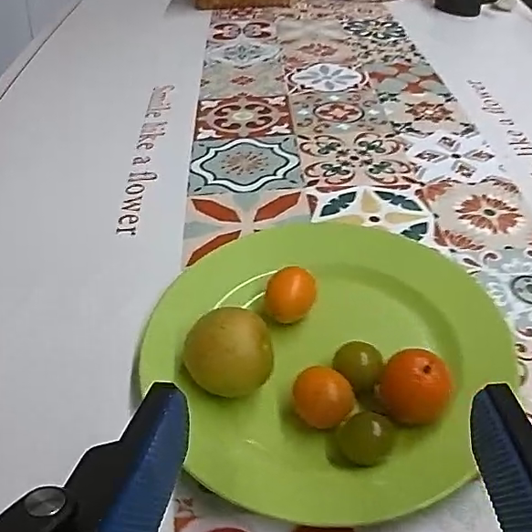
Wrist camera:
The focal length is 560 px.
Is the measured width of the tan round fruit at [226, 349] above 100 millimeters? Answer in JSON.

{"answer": false}

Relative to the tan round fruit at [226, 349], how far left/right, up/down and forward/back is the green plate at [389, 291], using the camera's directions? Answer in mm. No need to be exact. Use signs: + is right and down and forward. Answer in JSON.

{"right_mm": 92, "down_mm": -23, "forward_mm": 91}

